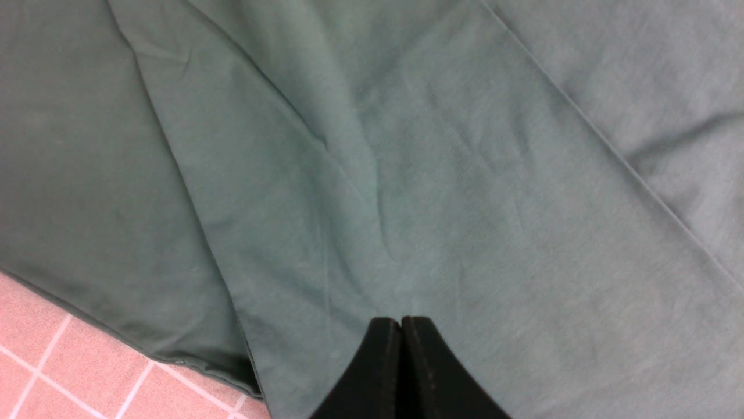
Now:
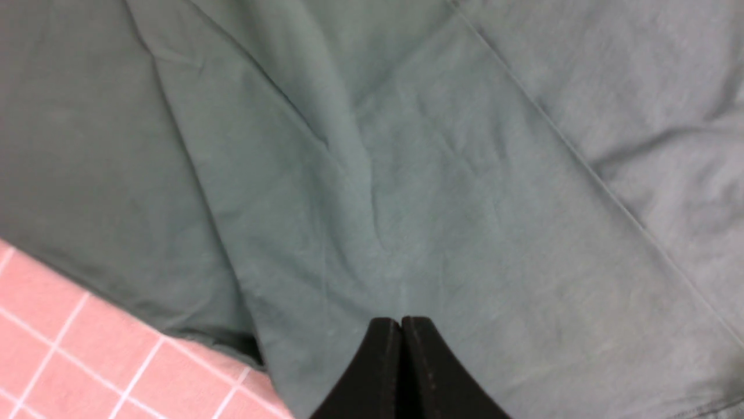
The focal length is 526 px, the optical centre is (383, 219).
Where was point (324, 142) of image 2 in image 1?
[323, 141]
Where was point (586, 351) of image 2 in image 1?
[625, 370]
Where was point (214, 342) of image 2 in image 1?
[206, 367]
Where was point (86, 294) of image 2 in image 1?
[68, 315]
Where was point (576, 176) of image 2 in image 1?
[610, 172]
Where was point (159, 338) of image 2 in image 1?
[148, 363]
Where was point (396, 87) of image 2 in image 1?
[402, 76]
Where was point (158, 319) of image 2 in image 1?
[146, 341]
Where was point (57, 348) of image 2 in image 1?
[39, 374]
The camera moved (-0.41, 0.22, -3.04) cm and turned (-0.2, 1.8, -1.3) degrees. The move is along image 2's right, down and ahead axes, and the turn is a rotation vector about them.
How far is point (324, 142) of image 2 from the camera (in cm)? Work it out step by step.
Same point in image 1: (323, 141)
Lens distortion: small
Without the rotation = (323, 141) rotated by (0.2, -1.8, 1.3) degrees = (308, 137)
Shift in x = 308 - 324 = -16 px
Pixels from centre = 308 - 383 = -75 px
Depth = (focal length × move right - pixels from centre × move ahead) / shift = (526 × (-0.41) - (-75) × (-3.04)) / (-16) = (-215.66 - 228) / (-16) = -443.66 / (-16) = 27.7 cm
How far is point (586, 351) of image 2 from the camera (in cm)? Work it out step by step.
Same point in image 1: (625, 370)
Lens distortion: small
Without the rotation = (625, 370) rotated by (0.2, -1.8, 1.3) degrees = (602, 371)
Shift in y = 371 - 351 = 20 px
Pixels from centre = 371 - 219 = 152 px
Depth = (focal length × move down - pixels from centre × move ahead) / shift = (526 × 0.22 - 152 × (-3.04)) / 20 = (115.72 - (-462.08)) / 20 = 577.8 / 20 = 28.9 cm
